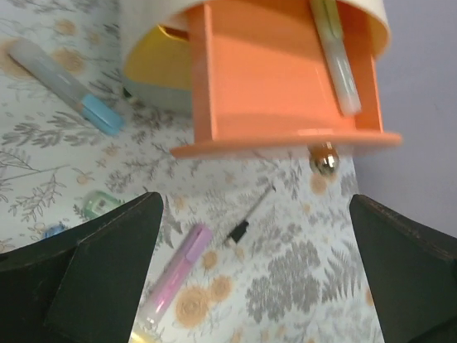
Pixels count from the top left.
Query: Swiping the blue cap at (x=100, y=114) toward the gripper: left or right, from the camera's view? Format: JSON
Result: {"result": "right"}
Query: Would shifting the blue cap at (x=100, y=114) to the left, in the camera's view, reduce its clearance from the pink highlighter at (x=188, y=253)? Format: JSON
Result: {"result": "no"}
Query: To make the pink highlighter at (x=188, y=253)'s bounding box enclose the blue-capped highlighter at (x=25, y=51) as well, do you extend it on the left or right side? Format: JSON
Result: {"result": "left"}
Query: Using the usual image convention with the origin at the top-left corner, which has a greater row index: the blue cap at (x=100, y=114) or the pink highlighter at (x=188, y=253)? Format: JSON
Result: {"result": "the pink highlighter"}
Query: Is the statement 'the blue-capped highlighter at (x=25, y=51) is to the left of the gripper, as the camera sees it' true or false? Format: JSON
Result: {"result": "true"}
